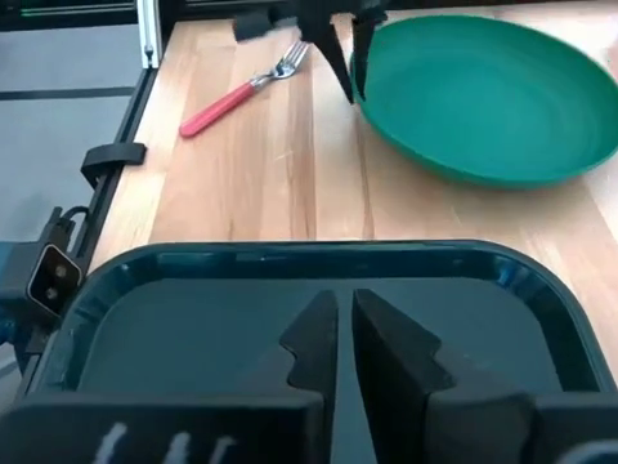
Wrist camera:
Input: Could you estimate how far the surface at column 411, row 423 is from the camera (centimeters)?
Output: 6.3
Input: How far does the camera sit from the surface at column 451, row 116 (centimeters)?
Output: 40.8
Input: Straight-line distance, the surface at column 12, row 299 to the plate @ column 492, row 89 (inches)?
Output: 18.0
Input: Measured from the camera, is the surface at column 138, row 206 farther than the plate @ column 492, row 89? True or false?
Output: false
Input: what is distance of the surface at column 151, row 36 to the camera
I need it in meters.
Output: 0.486
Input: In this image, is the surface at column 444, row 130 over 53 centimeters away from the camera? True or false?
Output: false
